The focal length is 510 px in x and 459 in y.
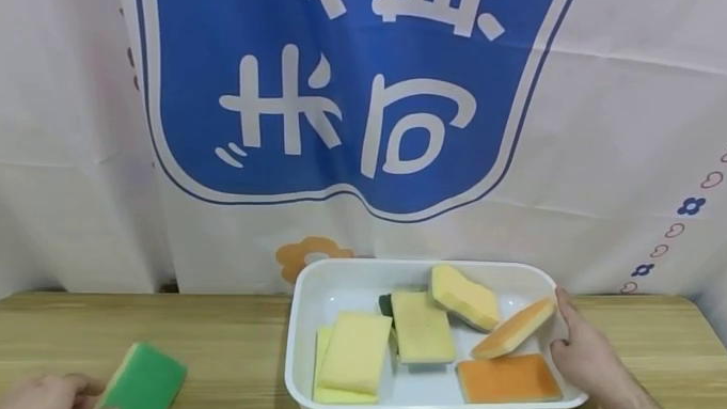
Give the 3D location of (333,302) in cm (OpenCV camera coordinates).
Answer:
(-4.1, 14.7, 68.5)

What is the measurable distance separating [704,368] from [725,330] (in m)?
0.109

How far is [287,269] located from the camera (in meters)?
0.701

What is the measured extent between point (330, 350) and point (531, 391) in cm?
25.6

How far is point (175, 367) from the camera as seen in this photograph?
605 mm

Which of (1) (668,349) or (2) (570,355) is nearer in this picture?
(2) (570,355)

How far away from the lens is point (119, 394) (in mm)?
543

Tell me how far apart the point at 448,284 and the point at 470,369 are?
123mm

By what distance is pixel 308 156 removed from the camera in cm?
58.6

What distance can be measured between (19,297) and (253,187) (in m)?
0.399

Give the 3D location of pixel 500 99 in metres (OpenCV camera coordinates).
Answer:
(0.142, -0.121, 0.543)

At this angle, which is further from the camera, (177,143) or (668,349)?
(668,349)

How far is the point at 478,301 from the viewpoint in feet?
2.220

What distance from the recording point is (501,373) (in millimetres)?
615

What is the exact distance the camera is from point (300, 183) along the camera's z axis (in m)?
0.605

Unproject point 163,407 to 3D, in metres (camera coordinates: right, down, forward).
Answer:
(-0.223, 0.252, 0.568)

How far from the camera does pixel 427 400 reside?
1.909 feet

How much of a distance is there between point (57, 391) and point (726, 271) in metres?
0.872

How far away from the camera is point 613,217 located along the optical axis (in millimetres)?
678

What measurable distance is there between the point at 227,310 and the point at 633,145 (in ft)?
1.881
